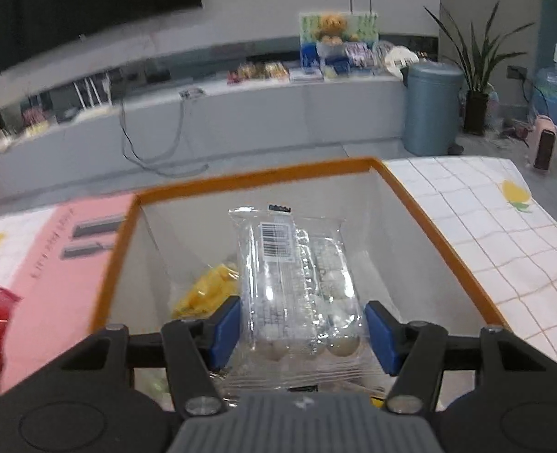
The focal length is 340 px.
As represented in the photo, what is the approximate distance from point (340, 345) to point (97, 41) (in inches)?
71.29

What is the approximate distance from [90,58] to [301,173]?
5.532ft

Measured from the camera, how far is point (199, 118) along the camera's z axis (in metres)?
1.407

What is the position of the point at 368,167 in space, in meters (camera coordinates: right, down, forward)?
(0.076, -0.051, 0.285)

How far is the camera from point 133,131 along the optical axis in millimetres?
1409

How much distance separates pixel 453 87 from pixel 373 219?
118.7 centimetres

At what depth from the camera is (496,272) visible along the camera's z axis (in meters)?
0.301

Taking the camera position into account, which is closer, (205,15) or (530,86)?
(205,15)

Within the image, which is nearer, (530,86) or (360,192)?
(360,192)

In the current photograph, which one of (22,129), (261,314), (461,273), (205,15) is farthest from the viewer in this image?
(22,129)

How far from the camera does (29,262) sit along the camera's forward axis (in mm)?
396

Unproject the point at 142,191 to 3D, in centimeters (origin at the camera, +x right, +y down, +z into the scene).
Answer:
(-11.3, -2.9, 27.1)

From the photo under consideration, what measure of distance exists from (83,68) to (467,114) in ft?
6.452

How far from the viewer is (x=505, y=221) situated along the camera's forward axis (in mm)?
359

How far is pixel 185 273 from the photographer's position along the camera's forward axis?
326 mm

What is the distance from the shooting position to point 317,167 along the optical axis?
0.928ft

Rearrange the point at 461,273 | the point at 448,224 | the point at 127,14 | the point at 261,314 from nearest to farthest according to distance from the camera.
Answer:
the point at 261,314, the point at 461,273, the point at 448,224, the point at 127,14

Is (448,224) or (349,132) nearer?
(448,224)

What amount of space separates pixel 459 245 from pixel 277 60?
58.61 inches

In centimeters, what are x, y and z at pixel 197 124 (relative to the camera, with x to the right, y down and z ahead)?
(-35.3, -43.8, 142.1)

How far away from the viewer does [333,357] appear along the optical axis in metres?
0.124

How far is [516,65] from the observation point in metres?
1.509

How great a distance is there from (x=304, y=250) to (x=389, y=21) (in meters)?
1.702
